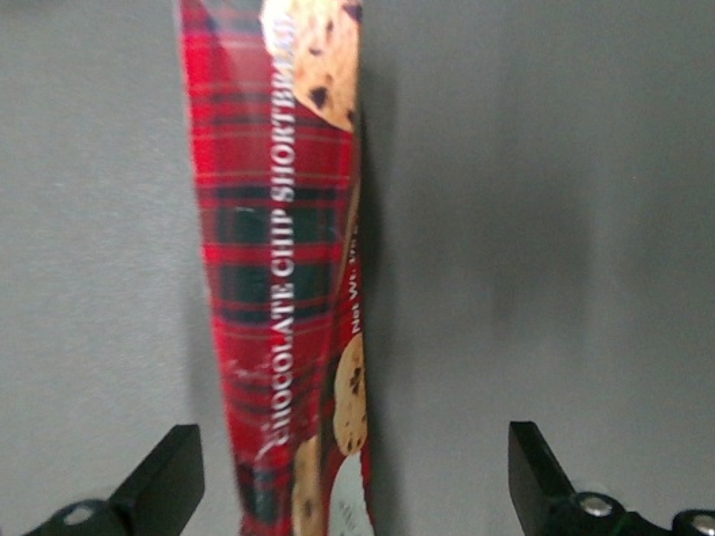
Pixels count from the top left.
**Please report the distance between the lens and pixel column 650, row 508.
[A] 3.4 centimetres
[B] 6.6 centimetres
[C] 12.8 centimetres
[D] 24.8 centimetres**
D

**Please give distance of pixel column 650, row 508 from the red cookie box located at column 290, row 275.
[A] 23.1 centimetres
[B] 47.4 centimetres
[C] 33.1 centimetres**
A

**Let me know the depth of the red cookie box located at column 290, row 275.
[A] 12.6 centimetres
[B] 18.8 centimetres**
A

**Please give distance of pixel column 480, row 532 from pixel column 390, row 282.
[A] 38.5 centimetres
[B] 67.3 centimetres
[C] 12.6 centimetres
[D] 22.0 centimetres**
C

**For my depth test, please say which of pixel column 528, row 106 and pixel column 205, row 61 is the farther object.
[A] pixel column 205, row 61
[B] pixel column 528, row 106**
B

